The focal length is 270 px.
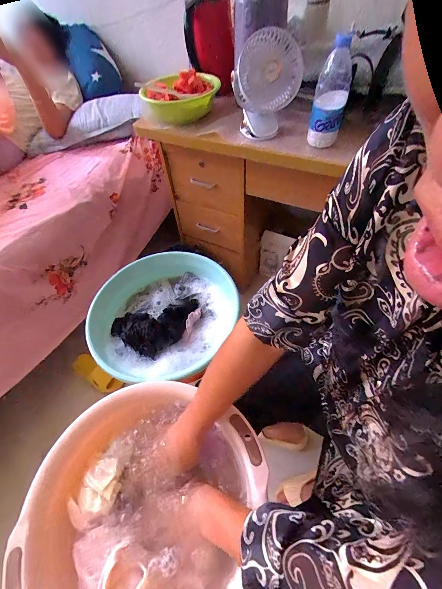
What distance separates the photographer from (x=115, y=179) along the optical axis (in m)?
1.077

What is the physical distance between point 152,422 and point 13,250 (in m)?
0.670

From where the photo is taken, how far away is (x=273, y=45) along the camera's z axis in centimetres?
64.7

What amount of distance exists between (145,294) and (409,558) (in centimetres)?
66.5

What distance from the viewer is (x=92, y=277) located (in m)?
1.036

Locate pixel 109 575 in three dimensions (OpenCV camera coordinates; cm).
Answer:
(-16.0, 40.3, 38.1)

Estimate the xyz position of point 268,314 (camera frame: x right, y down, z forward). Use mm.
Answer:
(62, 26, 344)

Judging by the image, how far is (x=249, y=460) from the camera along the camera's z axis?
0.437 metres

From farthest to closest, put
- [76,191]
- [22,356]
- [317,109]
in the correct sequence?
[76,191]
[22,356]
[317,109]

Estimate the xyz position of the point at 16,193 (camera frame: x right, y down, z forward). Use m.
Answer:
(-0.754, -0.374, 0.984)

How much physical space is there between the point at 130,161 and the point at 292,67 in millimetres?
707

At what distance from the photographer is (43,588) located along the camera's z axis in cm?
36.9

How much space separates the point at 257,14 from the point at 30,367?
1.271m

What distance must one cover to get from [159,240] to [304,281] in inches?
40.77

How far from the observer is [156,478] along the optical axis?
455 mm

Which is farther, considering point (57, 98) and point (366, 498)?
point (57, 98)

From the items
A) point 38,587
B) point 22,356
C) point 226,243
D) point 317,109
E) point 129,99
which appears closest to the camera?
point 38,587

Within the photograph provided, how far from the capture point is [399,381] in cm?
24.8

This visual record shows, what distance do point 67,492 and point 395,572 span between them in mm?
477

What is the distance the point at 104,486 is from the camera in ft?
1.471

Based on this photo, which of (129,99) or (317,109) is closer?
(317,109)

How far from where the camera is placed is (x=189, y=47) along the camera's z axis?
2.974 ft

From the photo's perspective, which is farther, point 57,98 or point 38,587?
point 57,98
